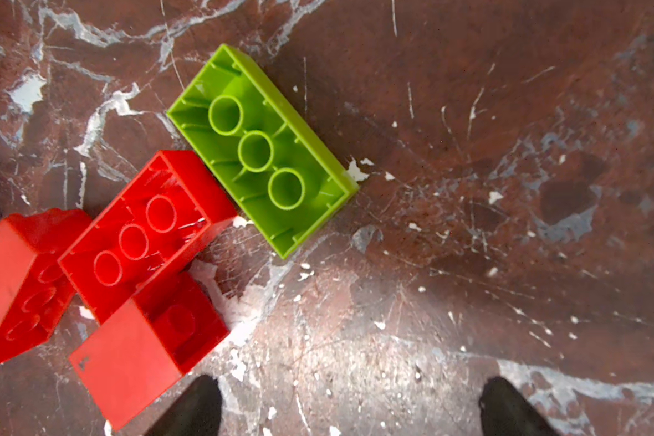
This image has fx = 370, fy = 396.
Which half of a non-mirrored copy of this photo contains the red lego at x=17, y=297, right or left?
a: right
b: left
b
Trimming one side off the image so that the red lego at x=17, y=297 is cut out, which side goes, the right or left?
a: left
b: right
a
